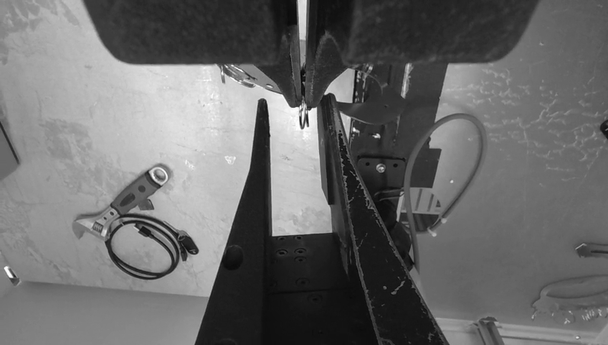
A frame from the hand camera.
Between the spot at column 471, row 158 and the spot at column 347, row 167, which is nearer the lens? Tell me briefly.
The spot at column 347, row 167 is the nearer one.
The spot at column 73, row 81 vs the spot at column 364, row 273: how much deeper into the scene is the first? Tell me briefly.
About 33.6 centimetres.
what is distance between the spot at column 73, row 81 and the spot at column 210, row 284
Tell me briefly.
It's about 43.5 centimetres.
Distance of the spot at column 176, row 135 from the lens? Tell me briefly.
Depth: 47.3 centimetres.
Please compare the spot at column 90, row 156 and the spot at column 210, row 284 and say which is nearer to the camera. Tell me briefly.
The spot at column 90, row 156, by the look of it.
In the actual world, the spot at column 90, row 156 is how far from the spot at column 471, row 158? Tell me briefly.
Around 59.0 centimetres.
